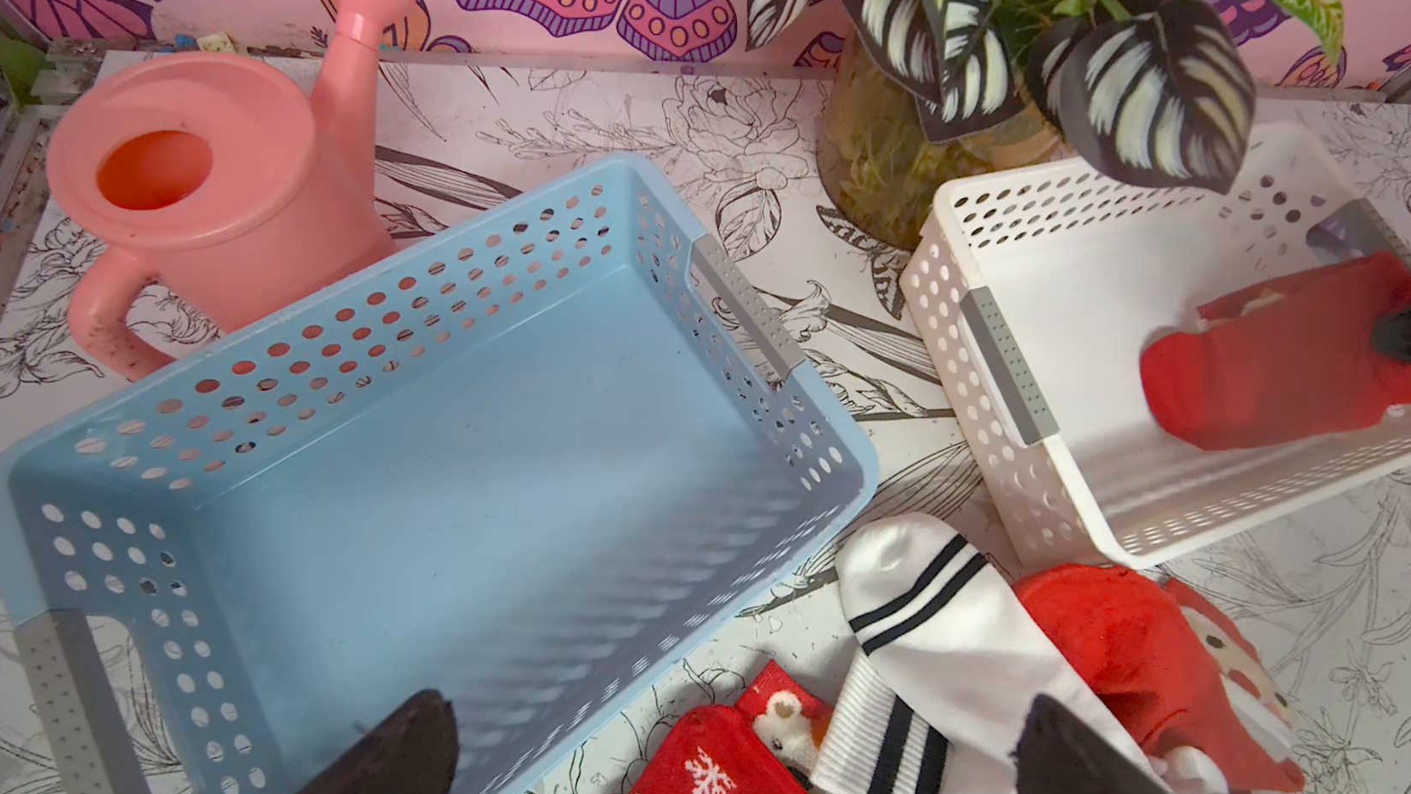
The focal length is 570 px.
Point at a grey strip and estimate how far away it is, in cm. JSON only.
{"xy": [1005, 360], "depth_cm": 28.9}
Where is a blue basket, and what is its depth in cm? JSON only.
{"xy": [472, 481], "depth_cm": 31.4}
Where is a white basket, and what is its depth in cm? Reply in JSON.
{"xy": [1062, 265], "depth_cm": 42.0}
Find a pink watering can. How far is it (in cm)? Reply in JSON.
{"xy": [212, 172], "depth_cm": 23.2}
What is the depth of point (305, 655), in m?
0.277
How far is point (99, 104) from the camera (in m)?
0.234
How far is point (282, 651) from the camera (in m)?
0.276
